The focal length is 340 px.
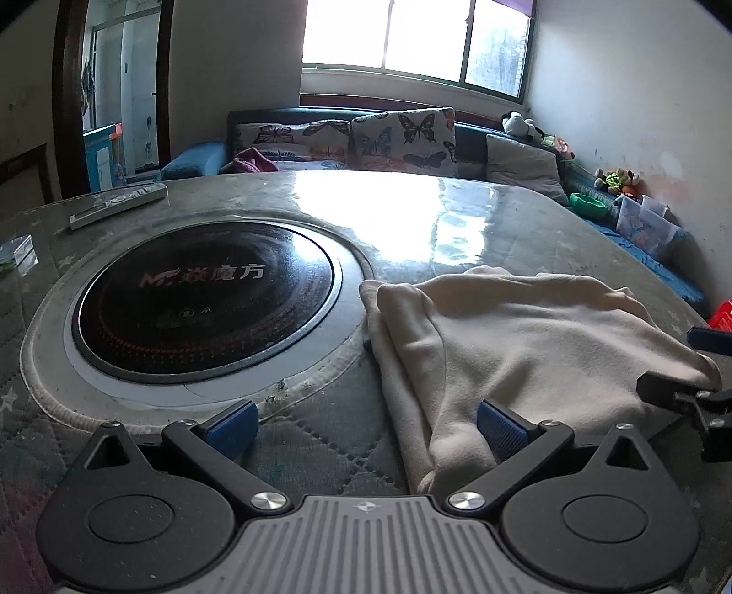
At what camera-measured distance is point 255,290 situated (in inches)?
9.88

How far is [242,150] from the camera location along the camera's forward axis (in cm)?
147.7

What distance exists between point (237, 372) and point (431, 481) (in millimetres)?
122

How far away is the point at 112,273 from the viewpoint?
25.0cm

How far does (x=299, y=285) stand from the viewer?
0.859 feet

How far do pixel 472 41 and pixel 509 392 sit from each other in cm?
316.4

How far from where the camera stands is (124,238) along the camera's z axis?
1.001 ft

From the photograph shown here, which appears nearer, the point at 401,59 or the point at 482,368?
the point at 482,368

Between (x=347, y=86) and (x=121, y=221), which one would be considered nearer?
(x=121, y=221)

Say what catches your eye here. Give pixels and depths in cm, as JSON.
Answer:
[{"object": "cream garment", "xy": [525, 347], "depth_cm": 19.0}, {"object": "remote control", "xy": [119, 204], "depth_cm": 35.8}, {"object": "quilted table", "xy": [320, 439], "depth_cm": 15.4}, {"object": "black round induction hob", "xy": [201, 293], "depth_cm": 24.2}]

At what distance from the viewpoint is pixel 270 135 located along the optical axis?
58.40 inches

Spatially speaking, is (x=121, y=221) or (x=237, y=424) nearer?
(x=237, y=424)

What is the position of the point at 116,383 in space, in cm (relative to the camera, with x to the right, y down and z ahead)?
(-15.1, 3.7, 16.1)

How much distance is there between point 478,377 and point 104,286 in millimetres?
305

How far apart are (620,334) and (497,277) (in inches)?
4.39

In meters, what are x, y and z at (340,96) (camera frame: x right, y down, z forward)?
(-0.174, -1.457, 1.851)

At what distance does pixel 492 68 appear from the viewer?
2227 mm

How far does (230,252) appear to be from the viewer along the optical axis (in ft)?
0.969
